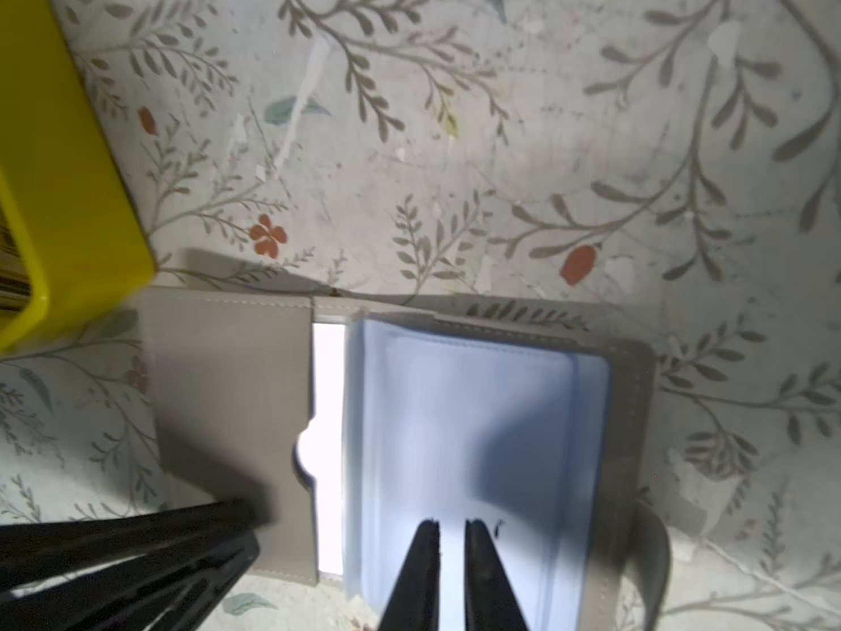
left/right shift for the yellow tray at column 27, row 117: Left by 13.1 cm
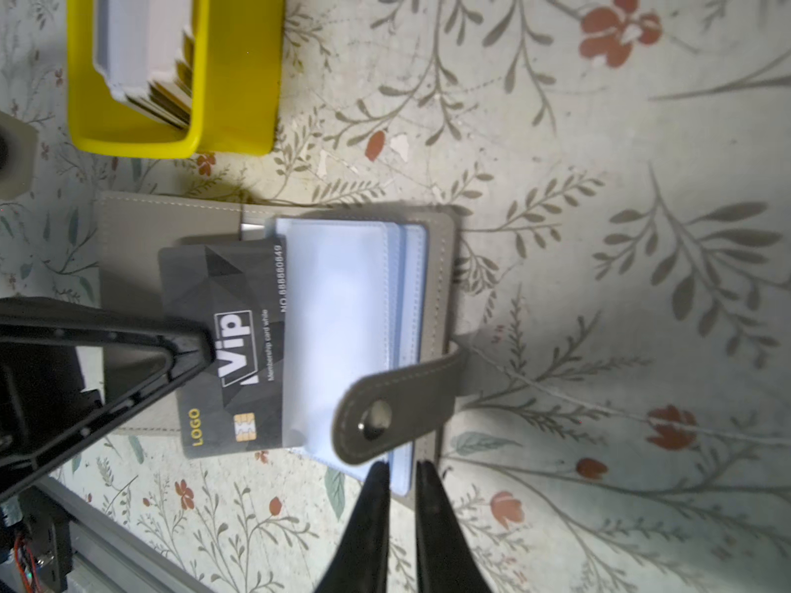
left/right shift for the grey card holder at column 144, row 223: Left by 10.8 cm
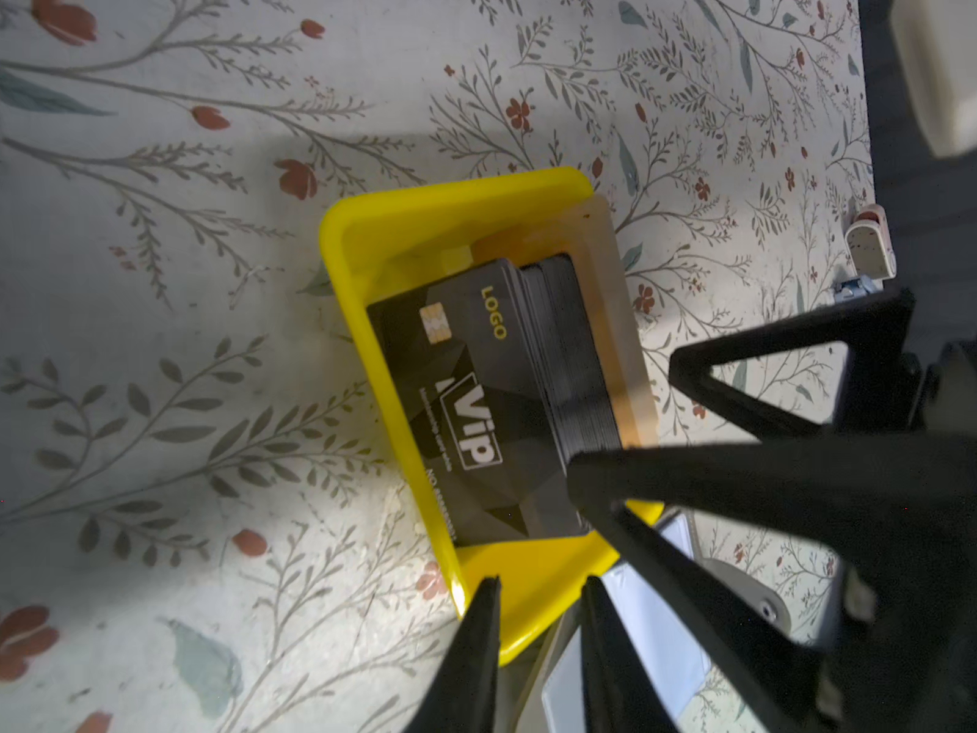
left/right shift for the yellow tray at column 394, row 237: Left by 4.2 cm
